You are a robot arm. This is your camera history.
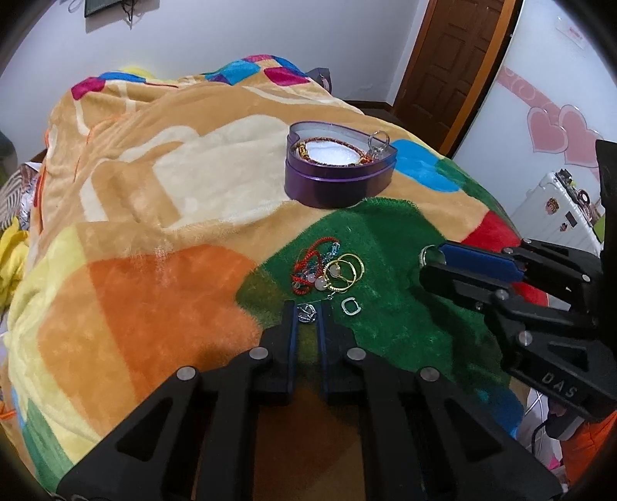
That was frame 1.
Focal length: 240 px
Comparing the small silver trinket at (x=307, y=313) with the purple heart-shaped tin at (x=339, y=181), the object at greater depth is the purple heart-shaped tin.
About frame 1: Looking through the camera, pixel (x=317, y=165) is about 5.9 inches away.
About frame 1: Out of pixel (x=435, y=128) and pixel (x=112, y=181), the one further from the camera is pixel (x=435, y=128).
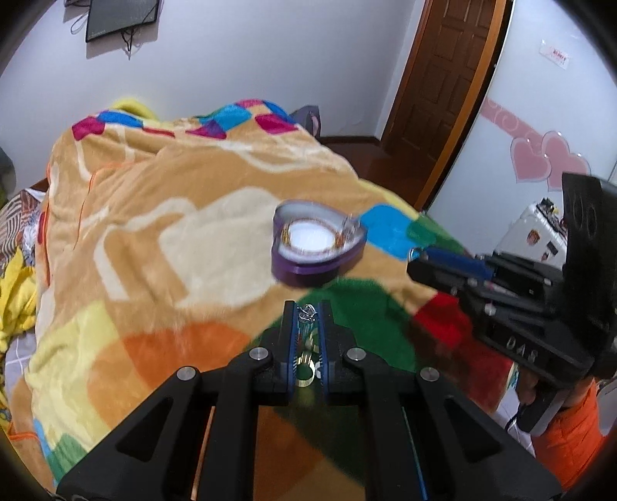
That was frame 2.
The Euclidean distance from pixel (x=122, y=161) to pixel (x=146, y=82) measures 37.5 inches.
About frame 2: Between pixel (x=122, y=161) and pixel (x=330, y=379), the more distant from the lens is pixel (x=122, y=161).
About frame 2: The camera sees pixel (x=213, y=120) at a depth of 24.5 inches.
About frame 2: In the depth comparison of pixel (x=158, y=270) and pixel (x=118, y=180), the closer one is pixel (x=158, y=270).
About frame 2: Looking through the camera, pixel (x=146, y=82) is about 31.5 inches away.
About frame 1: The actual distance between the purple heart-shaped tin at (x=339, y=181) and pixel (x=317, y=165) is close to 0.7 inches.
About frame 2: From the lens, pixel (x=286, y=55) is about 44.0 inches away.
